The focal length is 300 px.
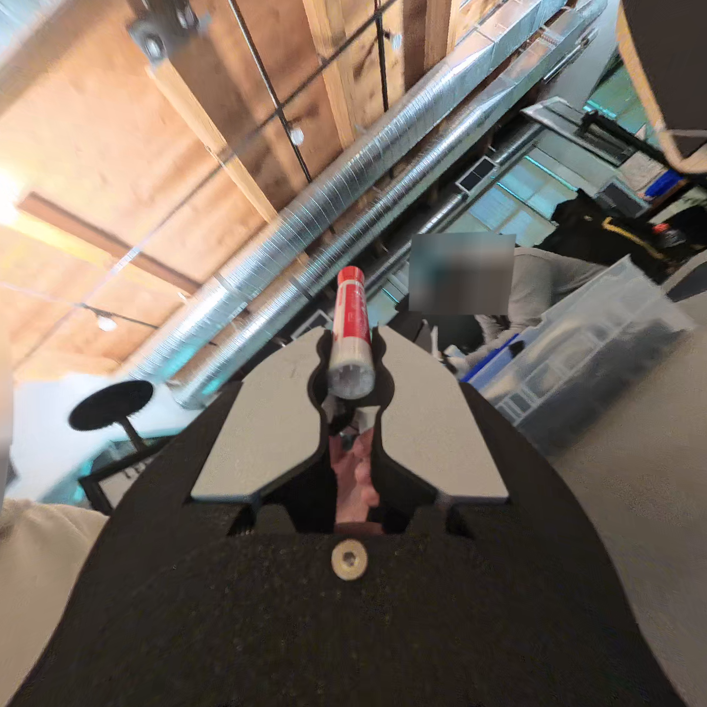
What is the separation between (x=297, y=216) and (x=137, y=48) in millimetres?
1593

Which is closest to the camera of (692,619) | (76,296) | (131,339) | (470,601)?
(470,601)

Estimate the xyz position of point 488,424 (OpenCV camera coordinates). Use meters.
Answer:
(0.036, 0.019, 0.079)

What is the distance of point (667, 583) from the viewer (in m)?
0.142

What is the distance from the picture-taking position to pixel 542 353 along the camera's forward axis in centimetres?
32.8

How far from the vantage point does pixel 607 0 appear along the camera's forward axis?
143.54 inches

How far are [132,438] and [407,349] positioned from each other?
6.232ft

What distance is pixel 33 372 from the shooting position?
2572 mm

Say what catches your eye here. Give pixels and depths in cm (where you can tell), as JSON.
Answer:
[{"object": "grey sleeve", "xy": [544, 282], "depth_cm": 109.9}, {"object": "clear plastic bin", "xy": [574, 363]}]

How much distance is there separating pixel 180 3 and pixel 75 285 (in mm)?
2257

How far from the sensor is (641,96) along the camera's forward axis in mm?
319

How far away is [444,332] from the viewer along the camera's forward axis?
3.891 metres

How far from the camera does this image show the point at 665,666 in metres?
0.119

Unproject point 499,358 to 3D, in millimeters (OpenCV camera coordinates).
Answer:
(258, 9, 525)

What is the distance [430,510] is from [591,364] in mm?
359

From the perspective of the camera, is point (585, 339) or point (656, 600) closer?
point (656, 600)

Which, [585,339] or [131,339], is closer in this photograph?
[585,339]

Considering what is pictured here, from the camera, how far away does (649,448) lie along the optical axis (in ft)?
0.739
